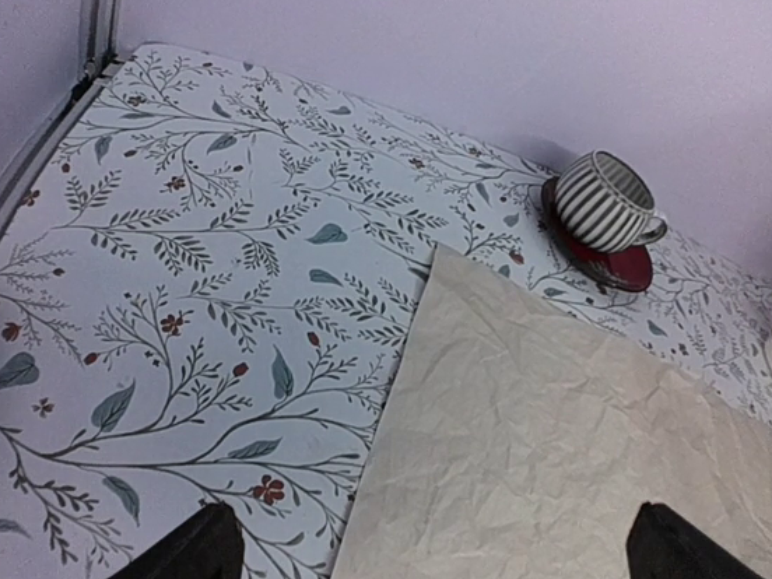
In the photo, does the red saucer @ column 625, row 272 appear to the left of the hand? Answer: Nope
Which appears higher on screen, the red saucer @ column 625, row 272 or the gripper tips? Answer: The red saucer @ column 625, row 272 is higher in the camera image.
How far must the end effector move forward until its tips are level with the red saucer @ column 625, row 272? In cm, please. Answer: About 37.4 cm along the axis.
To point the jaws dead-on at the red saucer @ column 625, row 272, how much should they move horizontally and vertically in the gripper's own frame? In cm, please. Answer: It's 19.9 cm right and 9.4 cm down.
